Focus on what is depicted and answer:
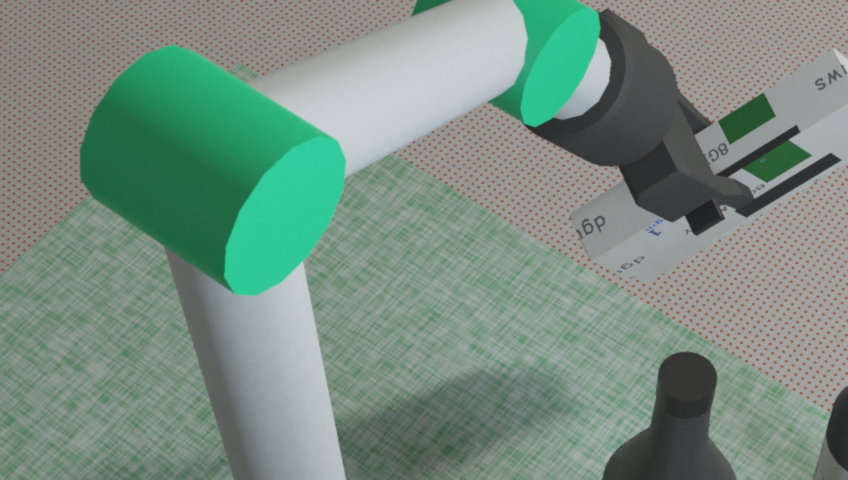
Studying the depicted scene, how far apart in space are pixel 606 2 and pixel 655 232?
1453 mm

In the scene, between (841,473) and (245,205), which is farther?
(841,473)

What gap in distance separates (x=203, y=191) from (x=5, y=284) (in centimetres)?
77.7

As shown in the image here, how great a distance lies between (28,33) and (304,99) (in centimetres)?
195.4

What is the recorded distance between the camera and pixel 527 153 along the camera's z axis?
8.028 feet

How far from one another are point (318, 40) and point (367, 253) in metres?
1.21

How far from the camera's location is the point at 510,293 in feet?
4.53

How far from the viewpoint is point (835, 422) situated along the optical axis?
1.15 metres

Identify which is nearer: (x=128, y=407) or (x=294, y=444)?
(x=294, y=444)

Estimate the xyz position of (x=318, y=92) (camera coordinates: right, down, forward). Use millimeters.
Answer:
(-40, -56, 726)

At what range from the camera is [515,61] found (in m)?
0.89

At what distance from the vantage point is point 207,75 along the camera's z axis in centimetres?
68.0

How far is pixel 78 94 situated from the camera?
252.5 cm

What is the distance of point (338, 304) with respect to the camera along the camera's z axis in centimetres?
137.7

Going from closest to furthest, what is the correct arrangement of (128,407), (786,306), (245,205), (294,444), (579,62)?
1. (245,205)
2. (294,444)
3. (579,62)
4. (128,407)
5. (786,306)

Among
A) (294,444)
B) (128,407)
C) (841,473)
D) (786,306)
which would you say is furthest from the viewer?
(786,306)

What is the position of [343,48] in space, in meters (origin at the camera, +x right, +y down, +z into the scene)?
(-0.033, -0.078, 0.780)

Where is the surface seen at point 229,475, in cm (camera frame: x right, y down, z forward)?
(-13.1, 15.9, 129.5)

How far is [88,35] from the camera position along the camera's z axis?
258.8 centimetres

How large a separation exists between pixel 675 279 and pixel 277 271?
1.67 m

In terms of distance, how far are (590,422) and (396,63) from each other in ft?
1.89

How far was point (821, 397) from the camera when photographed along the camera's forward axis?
221.8 cm
